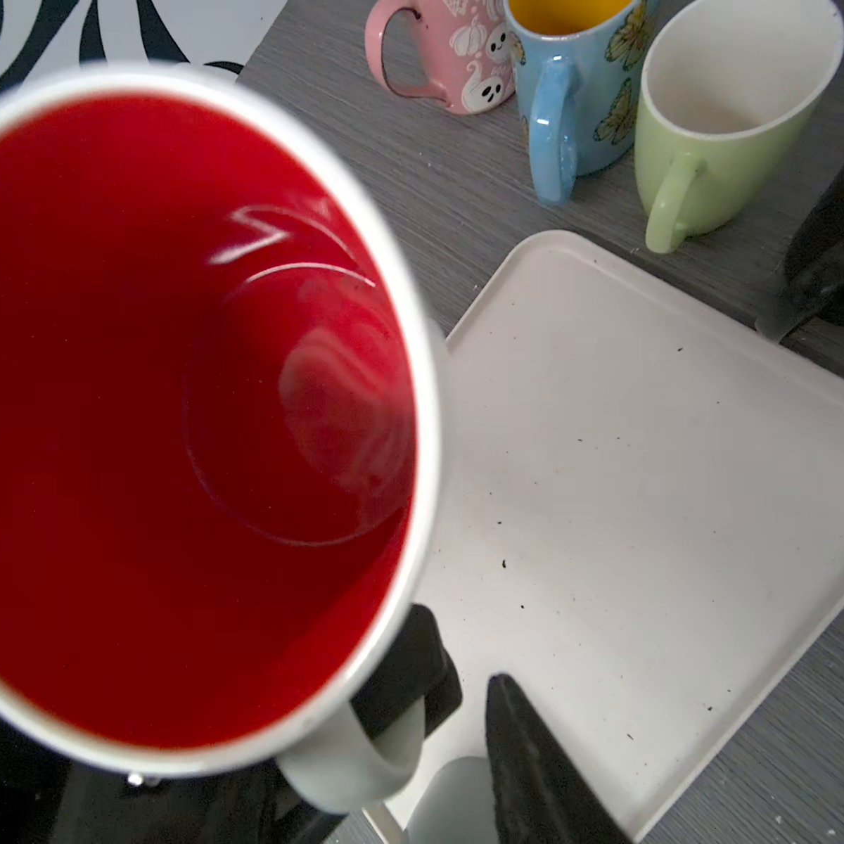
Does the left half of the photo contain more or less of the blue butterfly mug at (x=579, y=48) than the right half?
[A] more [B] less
[B]
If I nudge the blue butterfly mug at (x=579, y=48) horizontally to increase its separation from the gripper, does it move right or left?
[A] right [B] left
[A]
